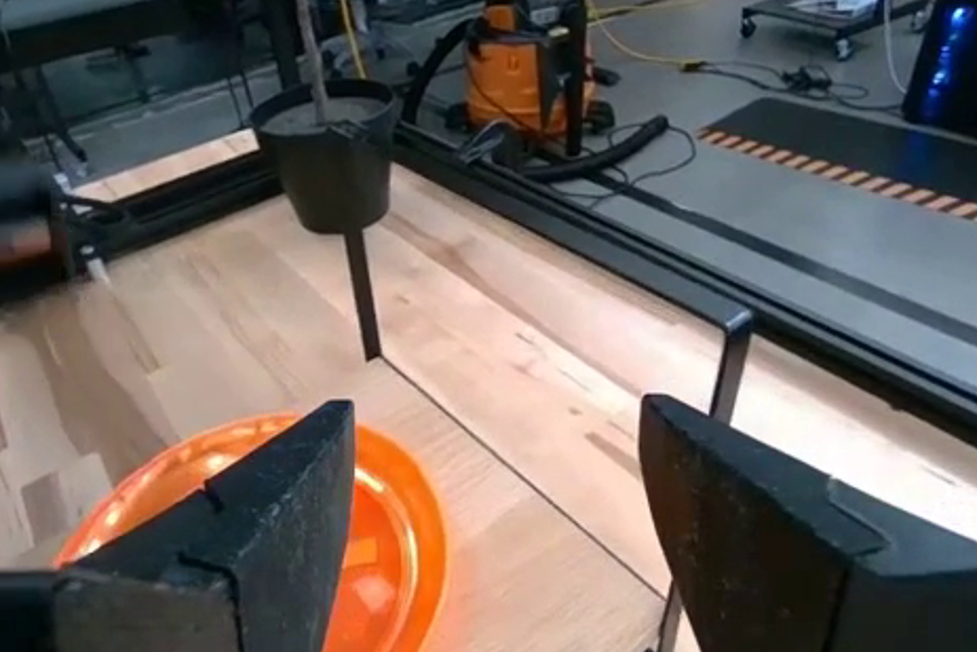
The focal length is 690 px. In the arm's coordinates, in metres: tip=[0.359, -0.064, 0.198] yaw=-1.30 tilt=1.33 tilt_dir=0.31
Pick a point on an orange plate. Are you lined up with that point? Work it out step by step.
Orange plate: at (389, 509)
Where the gripper would land if lowered vertically: below the picture
Gap right in the picture ≈ -0.050 m
Gap up in the picture ≈ 0.110 m
Picture right, in the arm's axes = (cos(yaw), sin(yaw)) = (cos(-1.30), sin(-1.30)) = (0.267, -0.964)
Picture up, in the arm's axes = (-sin(yaw), cos(yaw)) = (0.964, 0.267)
Move = gap right * picture right + gap up * picture up = -0.050 * (0.267, -0.964) + 0.110 * (0.964, 0.267) = (0.093, 0.078) m
Goal = tip + move = (0.359, -0.064) + (0.093, 0.078) = (0.452, 0.014) m
Length of the move = sqrt(0.093^2 + 0.078^2) = 0.121 m
Lined up (within 0.02 m)? 0.121 >= 0.02, so no
